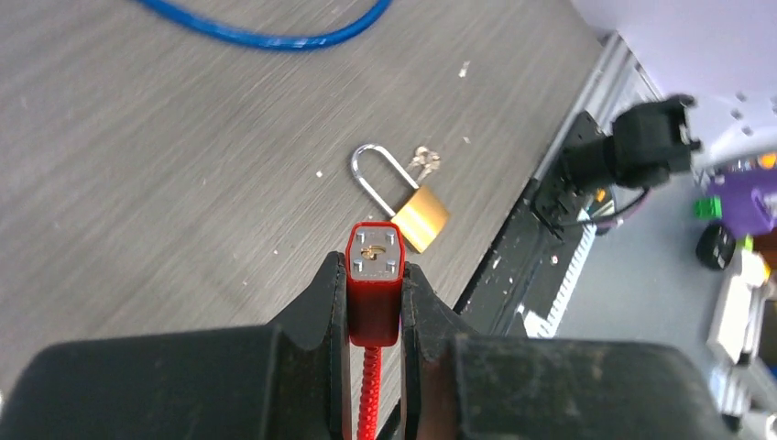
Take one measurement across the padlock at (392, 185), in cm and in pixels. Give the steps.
Actual span ≈ 11.5 cm
Endpoints: (360, 147), (436, 236)
Span in the image = sqrt((436 - 360)^2 + (236 - 147)^2) = 117 px
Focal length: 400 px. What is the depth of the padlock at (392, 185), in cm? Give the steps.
Distance from the camera = focal length * actual span / span in the image = 400 * 11.5 / 117 = 39.3 cm
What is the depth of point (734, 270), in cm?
68.8
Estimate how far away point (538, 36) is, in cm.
55.5
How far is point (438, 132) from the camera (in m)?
0.436
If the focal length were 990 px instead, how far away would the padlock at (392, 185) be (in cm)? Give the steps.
Distance from the camera = focal length * actual span / span in the image = 990 * 11.5 / 117 = 97.3 cm
